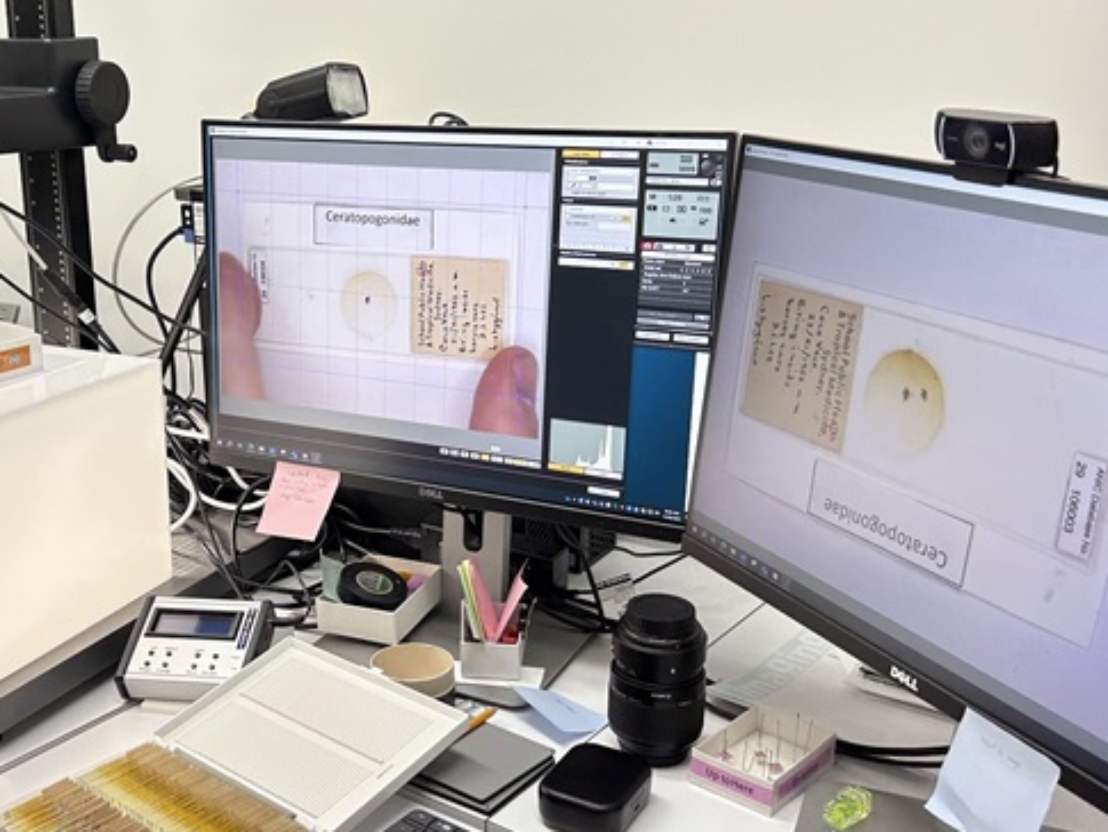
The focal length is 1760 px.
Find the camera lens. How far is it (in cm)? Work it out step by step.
Pixel: (659, 680)
Endpoints: (656, 764), (659, 593)
Apparent span = √((659 - 656)² + (764 - 593)²) = 171 px
Actual span ≈ 11.9 cm
Distance from the camera = focal length · actual span / apparent span = 1760 · 11.9 / 171 = 122.5 cm
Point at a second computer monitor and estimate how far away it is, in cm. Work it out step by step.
Pixel: (464, 309)
Endpoints: (213, 273), (707, 346)
Apparent span = √((707 - 213)² + (346 - 273)²) = 499 px
Actual span ≈ 38.1 cm
Distance from the camera = focal length · actual span / apparent span = 1760 · 38.1 / 499 = 134.4 cm
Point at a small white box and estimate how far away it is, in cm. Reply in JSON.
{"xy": [275, 762], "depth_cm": 120.4}
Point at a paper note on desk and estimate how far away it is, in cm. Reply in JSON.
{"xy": [994, 789], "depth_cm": 106.9}
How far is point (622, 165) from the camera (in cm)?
127.3
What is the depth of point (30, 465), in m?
1.336
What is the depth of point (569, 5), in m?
1.715
